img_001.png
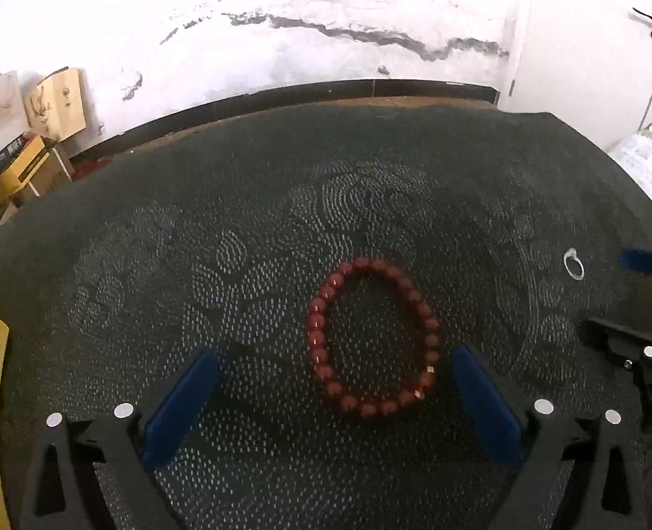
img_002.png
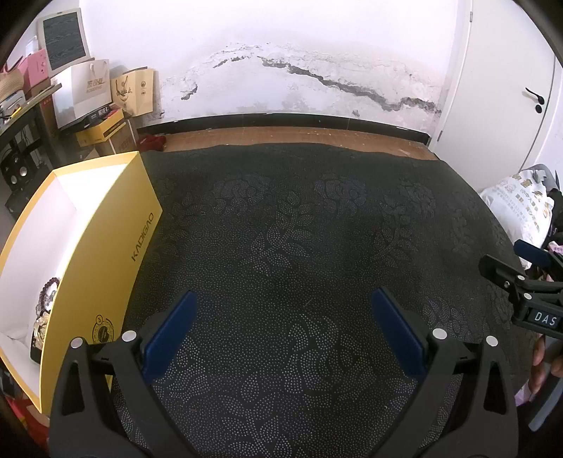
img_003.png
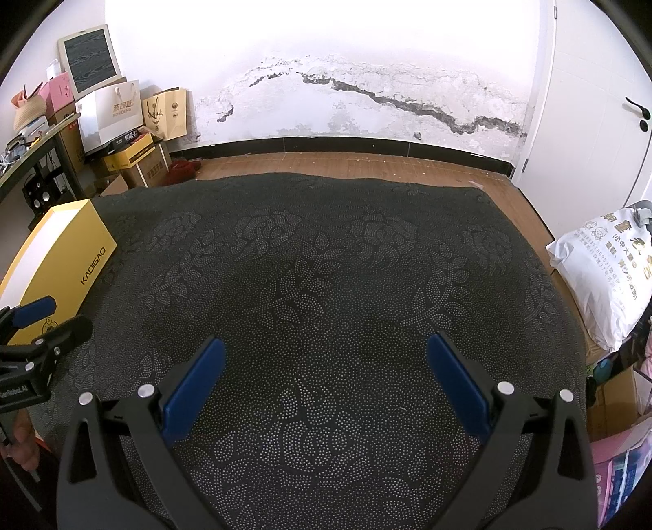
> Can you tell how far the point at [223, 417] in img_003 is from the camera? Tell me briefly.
178 mm from the camera.
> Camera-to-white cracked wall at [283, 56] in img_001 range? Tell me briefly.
Somewhere near 1049 mm.
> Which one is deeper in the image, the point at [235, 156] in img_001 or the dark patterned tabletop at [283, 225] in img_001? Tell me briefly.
My answer is the point at [235, 156] in img_001.
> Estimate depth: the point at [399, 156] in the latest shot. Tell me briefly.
Roughly 1443 mm from the viewpoint.
